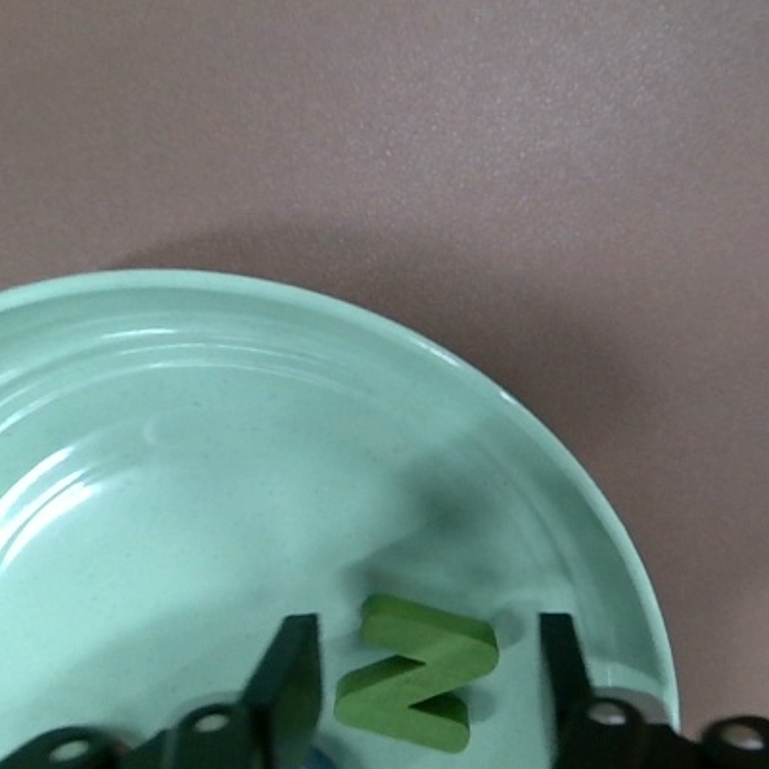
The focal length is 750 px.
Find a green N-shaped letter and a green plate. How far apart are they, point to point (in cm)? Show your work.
Green N-shaped letter: pixel (397, 699), depth ≈ 16.7 cm
Green plate: pixel (123, 468), depth ≈ 16.1 cm
Offset across the image ≈ 7.9 cm
Depth offset = 16.7 - 16.1 = 0.6 cm
Distance = √(offset across the image² + depth offset²) = √(7.9² + 0.6²) = 7.9 cm
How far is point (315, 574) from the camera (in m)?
0.167
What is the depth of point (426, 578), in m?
0.167
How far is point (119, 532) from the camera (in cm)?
16.4
